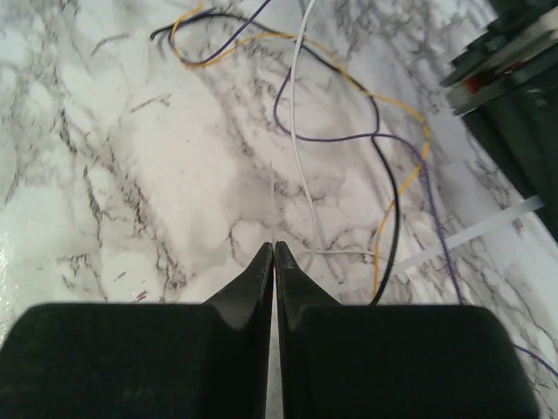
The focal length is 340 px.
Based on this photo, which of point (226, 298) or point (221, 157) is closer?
point (226, 298)

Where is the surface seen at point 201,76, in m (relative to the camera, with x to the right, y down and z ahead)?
(-0.055, -0.095, 0.239)

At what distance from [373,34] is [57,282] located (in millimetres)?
326

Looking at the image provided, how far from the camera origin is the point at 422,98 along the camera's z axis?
30.6 cm

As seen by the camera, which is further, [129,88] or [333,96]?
[333,96]

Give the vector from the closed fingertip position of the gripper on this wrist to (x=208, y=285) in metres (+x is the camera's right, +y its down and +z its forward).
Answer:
(-0.032, 0.022, 0.033)

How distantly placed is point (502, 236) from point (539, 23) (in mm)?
213

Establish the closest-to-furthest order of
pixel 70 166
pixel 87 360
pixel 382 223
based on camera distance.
1. pixel 87 360
2. pixel 70 166
3. pixel 382 223

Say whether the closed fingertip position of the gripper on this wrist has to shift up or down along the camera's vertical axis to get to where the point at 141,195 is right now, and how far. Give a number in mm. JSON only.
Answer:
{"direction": "up", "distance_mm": 27}

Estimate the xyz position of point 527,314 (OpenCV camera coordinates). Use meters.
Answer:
(0.175, 0.073, 0.240)

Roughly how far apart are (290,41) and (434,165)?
0.511ft

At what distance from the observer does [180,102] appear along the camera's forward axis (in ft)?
0.74

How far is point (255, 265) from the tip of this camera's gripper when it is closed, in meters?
0.03

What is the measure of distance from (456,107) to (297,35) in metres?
0.19

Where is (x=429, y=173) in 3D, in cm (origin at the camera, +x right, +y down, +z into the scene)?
(11.7, -3.0, 26.8)

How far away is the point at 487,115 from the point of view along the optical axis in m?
0.13

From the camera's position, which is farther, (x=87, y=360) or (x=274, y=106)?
(x=274, y=106)

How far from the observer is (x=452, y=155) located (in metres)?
0.28

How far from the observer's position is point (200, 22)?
0.855ft

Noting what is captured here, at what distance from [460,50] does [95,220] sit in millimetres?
388

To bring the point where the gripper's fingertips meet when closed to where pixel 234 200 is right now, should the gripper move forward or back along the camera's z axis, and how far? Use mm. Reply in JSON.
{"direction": "forward", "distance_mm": 58}

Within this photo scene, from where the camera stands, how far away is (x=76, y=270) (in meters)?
0.17

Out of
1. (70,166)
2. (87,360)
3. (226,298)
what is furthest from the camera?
(70,166)

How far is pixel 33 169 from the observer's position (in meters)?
0.18

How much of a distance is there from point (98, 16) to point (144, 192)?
0.458 feet

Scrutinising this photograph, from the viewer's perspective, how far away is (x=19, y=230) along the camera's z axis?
0.17 m

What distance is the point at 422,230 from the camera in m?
0.24
